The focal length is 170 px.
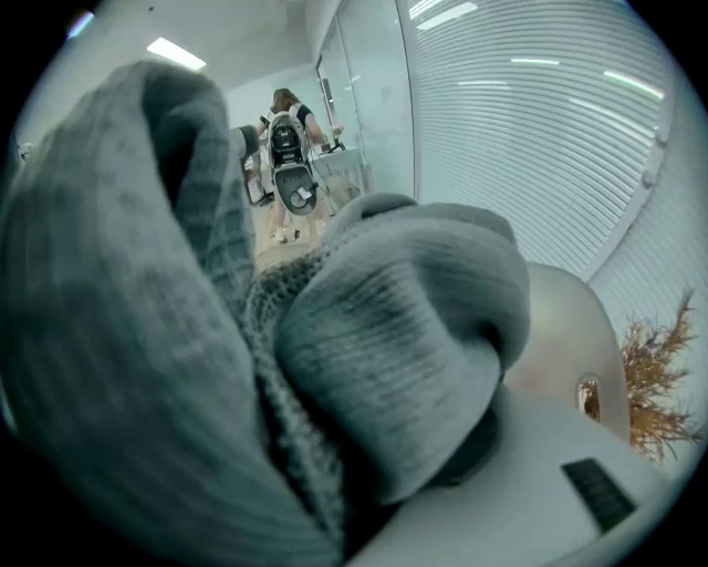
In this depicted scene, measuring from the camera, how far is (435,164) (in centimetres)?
81.0

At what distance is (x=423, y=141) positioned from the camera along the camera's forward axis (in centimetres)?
80.0

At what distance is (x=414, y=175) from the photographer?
1050mm

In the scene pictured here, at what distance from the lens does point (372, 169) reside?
1661mm

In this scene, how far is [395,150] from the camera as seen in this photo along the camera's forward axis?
1.103 meters

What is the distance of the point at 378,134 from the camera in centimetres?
120.3

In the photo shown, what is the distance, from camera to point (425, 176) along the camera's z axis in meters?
0.951

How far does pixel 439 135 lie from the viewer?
2.171 feet

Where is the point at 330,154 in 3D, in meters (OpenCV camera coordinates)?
(-0.297, -1.462, 1.630)

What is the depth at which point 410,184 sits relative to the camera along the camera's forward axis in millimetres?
1135
